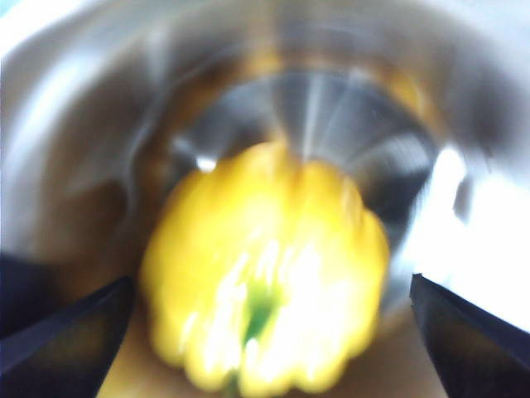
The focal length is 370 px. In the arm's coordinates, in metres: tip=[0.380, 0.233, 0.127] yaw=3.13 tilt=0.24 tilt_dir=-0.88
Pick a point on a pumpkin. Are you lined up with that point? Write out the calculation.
Pumpkin: at (265, 307)
Where the gripper would land: (274, 287)
Error right in the image ≈ 0.000 m
Error up in the image ≈ 0.002 m
Image right, in the arm's axes = (cos(yaw), sin(yaw)) = (cos(3.13), sin(3.13)) = (-1.000, 0.012)
Image up, in the arm's axes = (-sin(yaw), cos(yaw)) = (-0.012, -1.000)
Move = error right · image right + error up · image up = 0.000 · (-1.000, 0.012) + 0.002 · (-0.012, -1.000) = (0.000, -0.002) m
Target = tip + move = (0.380, 0.233) + (0.000, -0.002) = (0.380, 0.231) m
Length of the move = √(0.000² + (-0.002)²) = 0.002 m
Lined up (within 0.02 m)? 0.002 < 0.02, so yes
